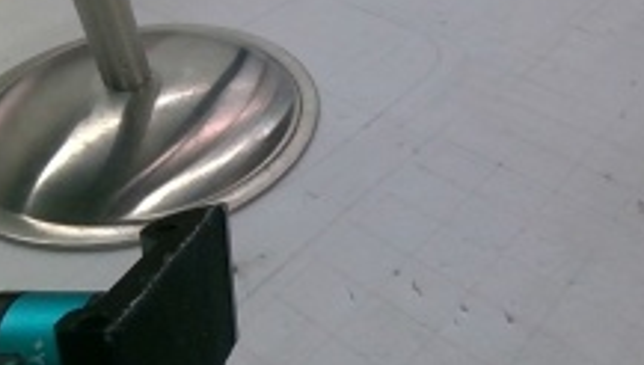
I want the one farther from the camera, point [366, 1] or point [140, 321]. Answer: The farther one is point [366, 1].
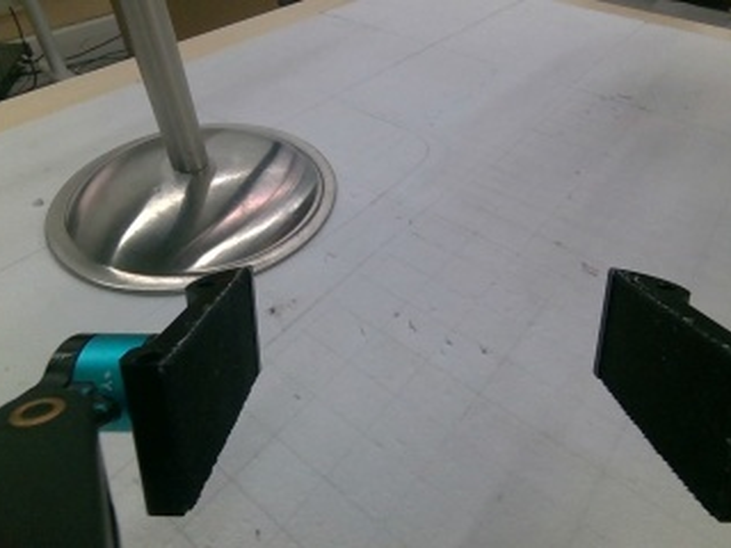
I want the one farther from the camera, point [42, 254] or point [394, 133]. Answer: The farther one is point [394, 133].
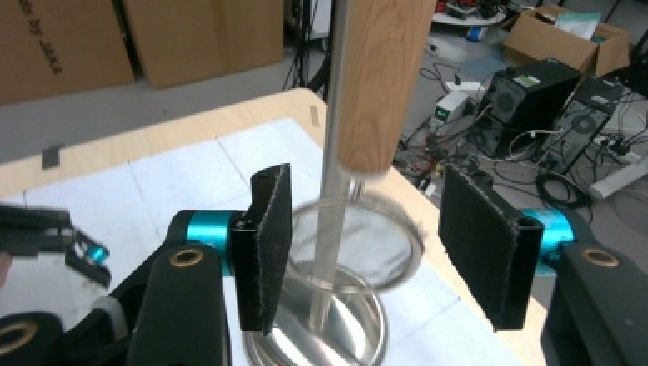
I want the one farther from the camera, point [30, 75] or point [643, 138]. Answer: The farther one is point [643, 138].
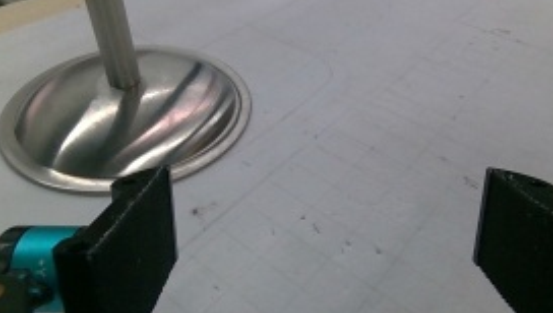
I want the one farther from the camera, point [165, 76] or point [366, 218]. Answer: The farther one is point [165, 76].
